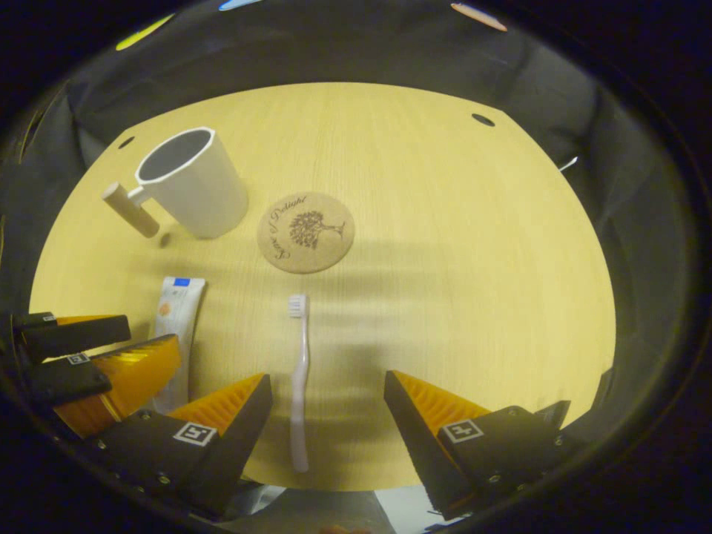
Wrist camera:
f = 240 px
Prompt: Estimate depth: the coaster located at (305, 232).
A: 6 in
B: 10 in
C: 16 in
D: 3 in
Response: B

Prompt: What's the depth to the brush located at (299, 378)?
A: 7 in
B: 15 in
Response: A

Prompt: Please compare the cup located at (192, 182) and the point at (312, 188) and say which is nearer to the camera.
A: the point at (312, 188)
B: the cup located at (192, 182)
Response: B

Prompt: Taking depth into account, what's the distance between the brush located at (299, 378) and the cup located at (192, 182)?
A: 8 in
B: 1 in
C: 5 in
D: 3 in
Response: A

